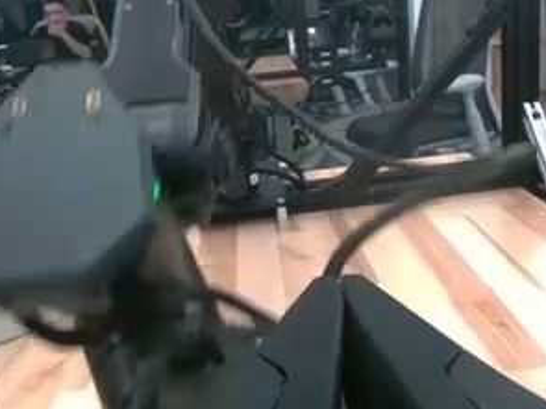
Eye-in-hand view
| 3D distance between point <304, 285> and point <141, 385> | 14.2 inches |
| point <0, 158> minus point <315, 404> depth | 4.7 inches |
| point <141, 385> vs point <522, 267> nearer | Point <141, 385> |
| distance from camera to point <541, 163> | 27.9 inches |
| 3D distance between point <315, 404> and point <522, 267> | 21.4 inches |
| depth at point <478, 237> | 24.8 inches |
| depth at point <304, 285> | 22.3 inches |
